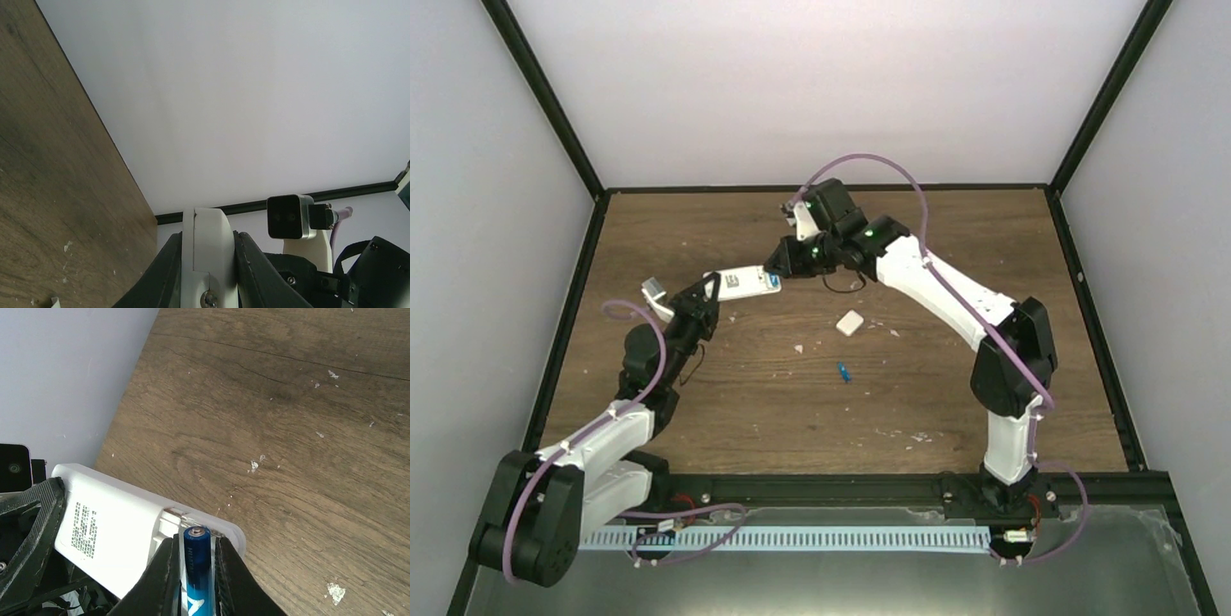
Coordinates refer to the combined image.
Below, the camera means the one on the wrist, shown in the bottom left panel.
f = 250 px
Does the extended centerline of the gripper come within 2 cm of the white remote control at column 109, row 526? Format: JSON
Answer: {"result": false}
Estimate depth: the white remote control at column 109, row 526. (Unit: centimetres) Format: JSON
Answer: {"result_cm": 12.1}
